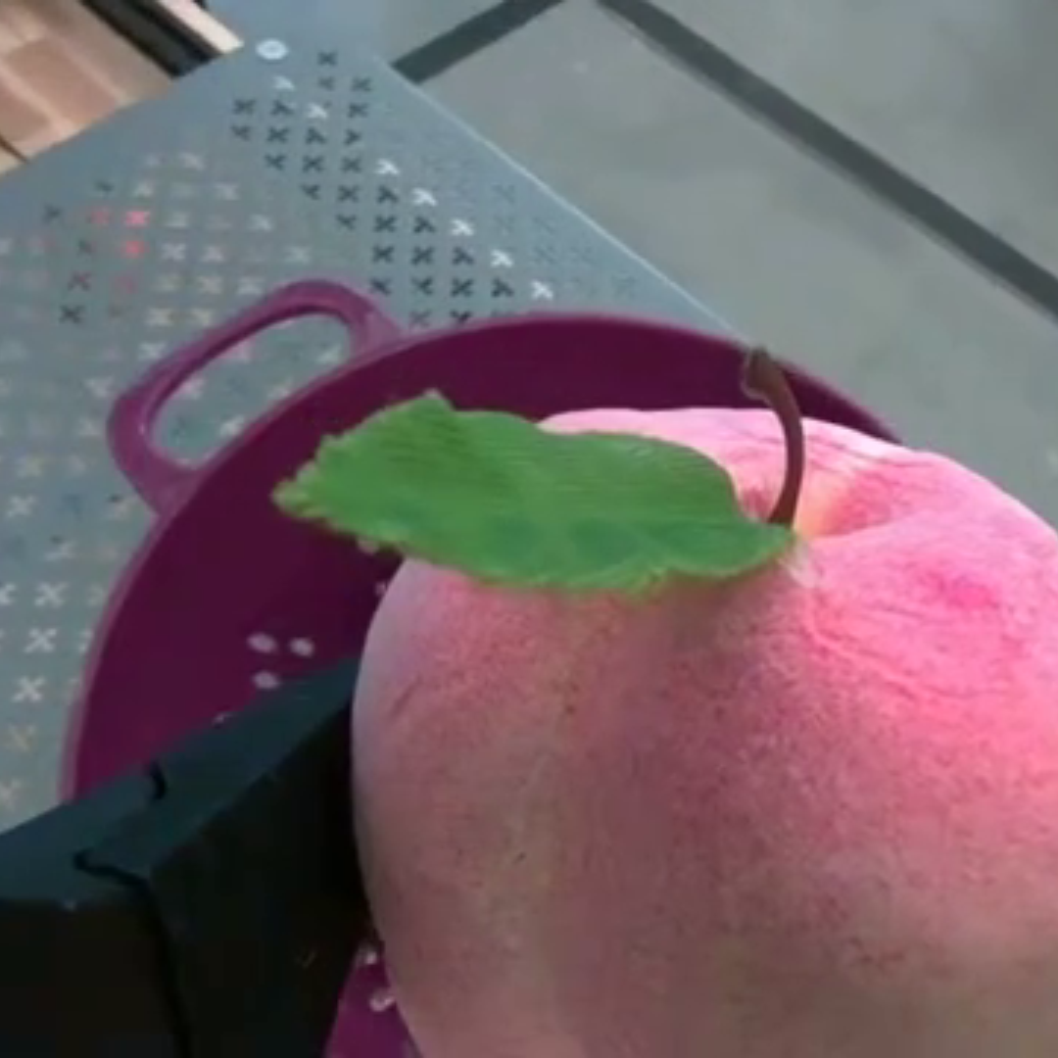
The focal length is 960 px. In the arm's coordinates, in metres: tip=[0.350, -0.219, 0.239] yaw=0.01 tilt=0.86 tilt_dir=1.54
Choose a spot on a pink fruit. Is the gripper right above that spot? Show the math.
Pink fruit: pixel (762, 803)
Where the gripper would land: (757, 689)
Gap right in the image ~ -0.005 m
Gap up in the image ~ -0.021 m
Image right, in the arm's axes = (cos(yaw), sin(yaw)) = (cos(0.01), sin(0.01)) = (1.000, 0.010)
Image up, in the arm's axes = (-sin(yaw), cos(yaw)) = (-0.010, 1.000)
Move = gap right * image right + gap up * image up = -0.005 * (1.000, 0.010) + (-0.021) * (-0.010, 1.000) = (-0.005, -0.021) m
Goal = tip + move = (0.350, -0.219) + (-0.005, -0.021) = (0.345, -0.240) m
Length of the move = sqrt((-0.005)**2 + (-0.021)**2) = 0.022 m
Lined up (within 0.02 m)? 0.022 >= 0.02, so no
